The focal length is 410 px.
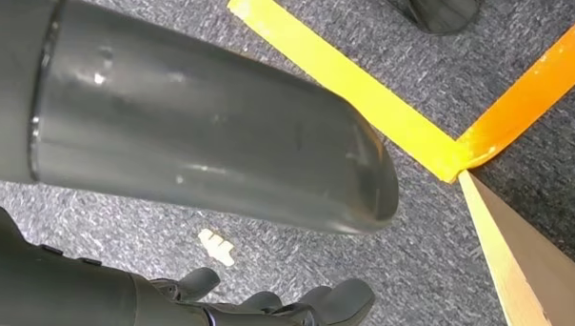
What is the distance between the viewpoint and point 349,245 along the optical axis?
2.316 feet

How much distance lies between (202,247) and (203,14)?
1.447ft

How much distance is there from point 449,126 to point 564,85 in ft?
0.495

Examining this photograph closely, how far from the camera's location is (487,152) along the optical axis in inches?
24.70

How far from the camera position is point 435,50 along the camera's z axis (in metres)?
0.642

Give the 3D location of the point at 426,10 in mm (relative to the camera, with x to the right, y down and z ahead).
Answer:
(200, -218, 622)

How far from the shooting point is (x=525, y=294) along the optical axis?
0.590 feet

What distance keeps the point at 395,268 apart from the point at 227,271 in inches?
12.47

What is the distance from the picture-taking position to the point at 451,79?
63.8cm

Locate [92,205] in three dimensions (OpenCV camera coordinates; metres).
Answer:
(-0.433, 0.094, 0.878)

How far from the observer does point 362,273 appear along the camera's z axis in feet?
2.309

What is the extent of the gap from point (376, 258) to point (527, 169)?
0.262 meters

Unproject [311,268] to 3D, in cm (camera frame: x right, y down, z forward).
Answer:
(4.3, 19.0, 73.1)

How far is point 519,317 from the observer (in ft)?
0.552

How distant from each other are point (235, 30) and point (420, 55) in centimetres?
31.9

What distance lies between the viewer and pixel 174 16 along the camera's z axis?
78.5 centimetres

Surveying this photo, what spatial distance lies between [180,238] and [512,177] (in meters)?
0.595

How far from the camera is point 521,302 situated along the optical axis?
177 mm
